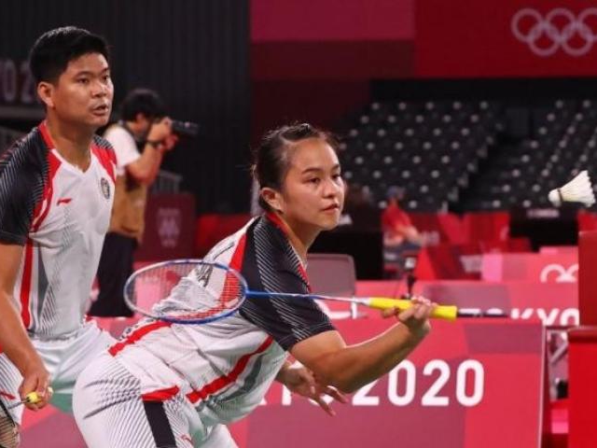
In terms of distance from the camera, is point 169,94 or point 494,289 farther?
point 169,94

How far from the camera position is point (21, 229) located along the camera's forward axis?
20.9 feet

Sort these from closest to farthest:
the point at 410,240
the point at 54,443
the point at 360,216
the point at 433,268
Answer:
the point at 54,443
the point at 433,268
the point at 360,216
the point at 410,240

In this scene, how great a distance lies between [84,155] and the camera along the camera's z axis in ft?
22.1

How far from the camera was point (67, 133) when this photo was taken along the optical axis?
6.64 m

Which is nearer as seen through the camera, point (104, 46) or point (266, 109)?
point (104, 46)

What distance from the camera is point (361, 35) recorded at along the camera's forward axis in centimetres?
3674

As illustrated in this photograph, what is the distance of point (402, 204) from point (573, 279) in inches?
827

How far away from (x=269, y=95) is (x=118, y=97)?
265 centimetres

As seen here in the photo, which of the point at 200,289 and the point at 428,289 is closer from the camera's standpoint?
the point at 200,289

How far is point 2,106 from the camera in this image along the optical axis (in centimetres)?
3434

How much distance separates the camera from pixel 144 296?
236 inches

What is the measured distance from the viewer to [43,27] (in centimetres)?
3651

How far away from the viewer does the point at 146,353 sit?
568 centimetres

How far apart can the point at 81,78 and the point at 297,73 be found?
3090 cm

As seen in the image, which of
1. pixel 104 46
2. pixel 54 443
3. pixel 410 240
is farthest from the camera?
pixel 410 240

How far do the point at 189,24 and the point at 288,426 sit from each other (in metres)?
28.8

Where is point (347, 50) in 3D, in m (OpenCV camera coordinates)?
(0.73, -2.57, 37.19)

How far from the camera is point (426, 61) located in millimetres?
36904

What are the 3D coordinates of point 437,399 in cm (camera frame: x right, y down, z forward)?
(45, 57, 810)

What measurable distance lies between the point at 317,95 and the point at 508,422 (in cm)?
3065

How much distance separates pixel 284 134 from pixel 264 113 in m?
32.3

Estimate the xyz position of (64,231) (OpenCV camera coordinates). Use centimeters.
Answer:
(-62, 2, 665)
